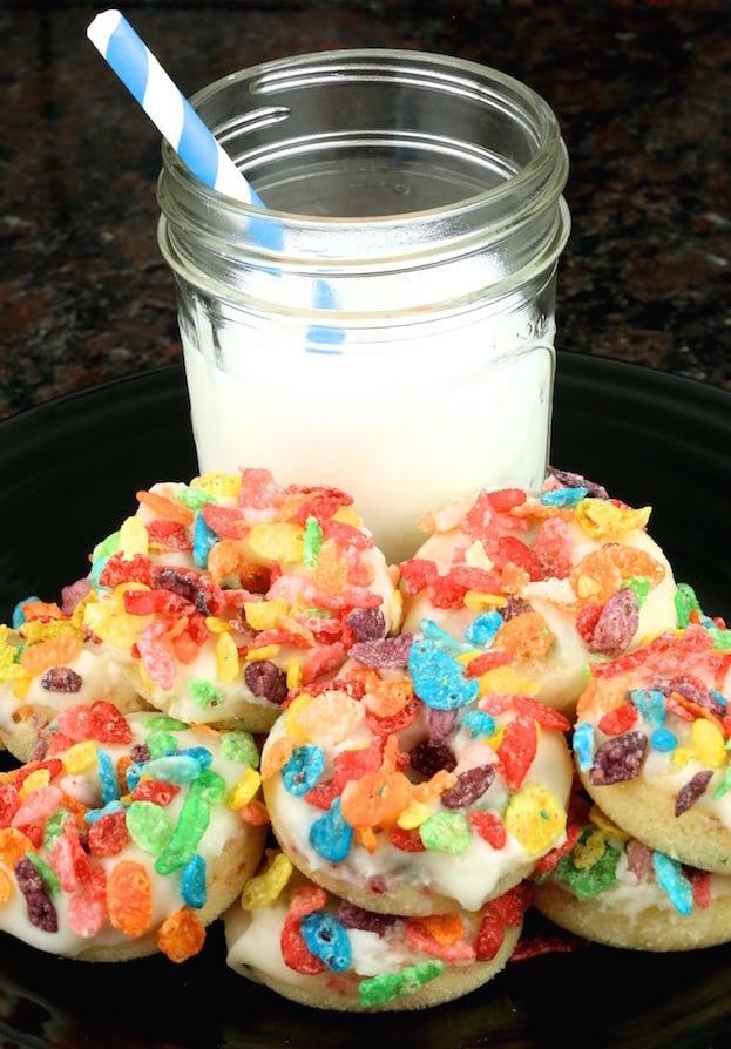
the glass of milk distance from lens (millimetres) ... 395
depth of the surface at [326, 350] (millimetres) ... 404
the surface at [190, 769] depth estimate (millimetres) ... 365
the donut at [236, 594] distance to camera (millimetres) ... 383
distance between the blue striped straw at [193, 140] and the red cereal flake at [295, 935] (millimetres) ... 138
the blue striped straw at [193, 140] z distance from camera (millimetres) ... 399
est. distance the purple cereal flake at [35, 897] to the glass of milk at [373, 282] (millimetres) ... 119
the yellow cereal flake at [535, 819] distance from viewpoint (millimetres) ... 349
